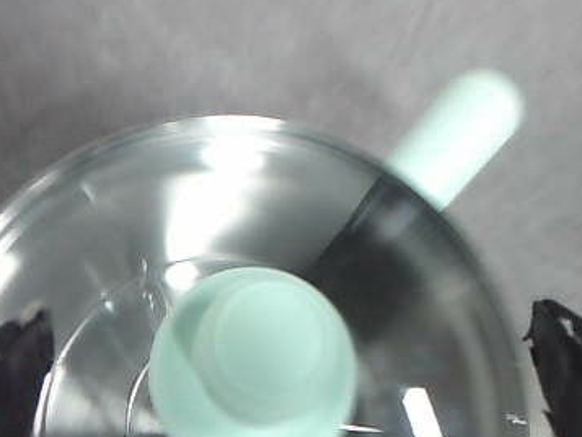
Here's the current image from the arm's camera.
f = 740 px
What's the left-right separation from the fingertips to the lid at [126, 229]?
left 5.2 cm
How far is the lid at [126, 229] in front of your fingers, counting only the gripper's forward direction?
9.9 cm
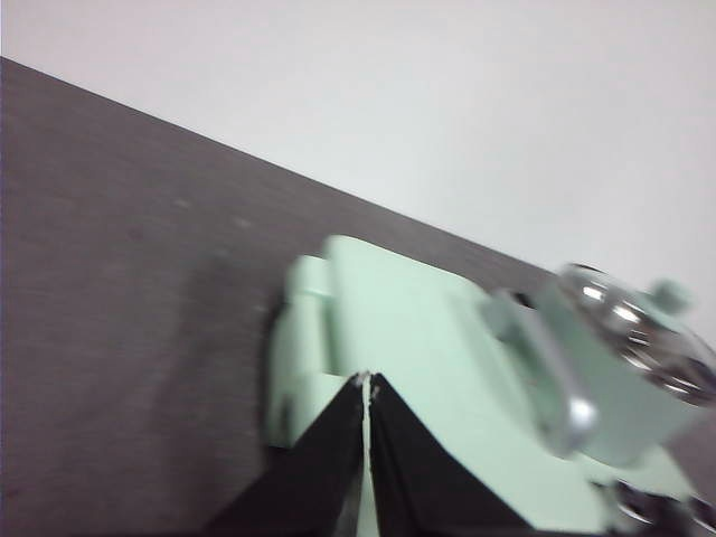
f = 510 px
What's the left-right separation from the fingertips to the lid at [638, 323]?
right 21.8 cm
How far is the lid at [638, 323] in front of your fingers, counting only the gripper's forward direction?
26.5 cm
